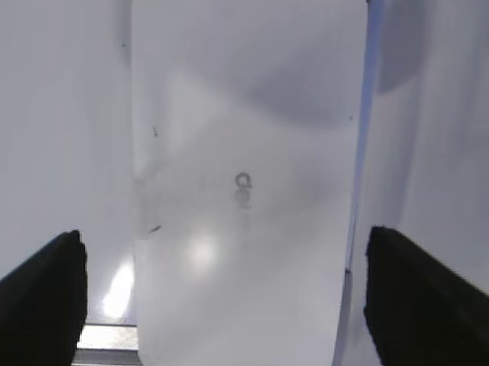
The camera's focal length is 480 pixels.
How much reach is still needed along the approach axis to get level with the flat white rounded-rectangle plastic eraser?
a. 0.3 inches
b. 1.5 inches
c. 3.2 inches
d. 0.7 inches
d

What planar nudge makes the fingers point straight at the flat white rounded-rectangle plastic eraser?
right by 0.3 inches; up by 0.7 inches

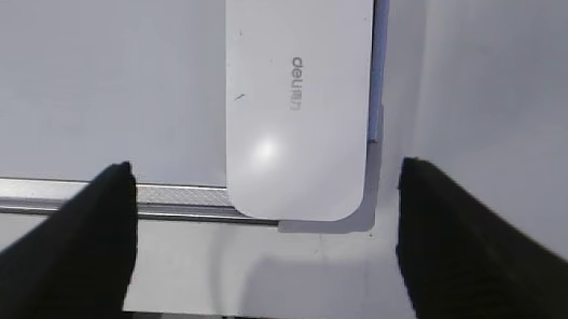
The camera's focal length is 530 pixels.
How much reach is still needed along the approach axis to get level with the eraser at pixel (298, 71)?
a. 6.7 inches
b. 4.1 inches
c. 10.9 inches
b

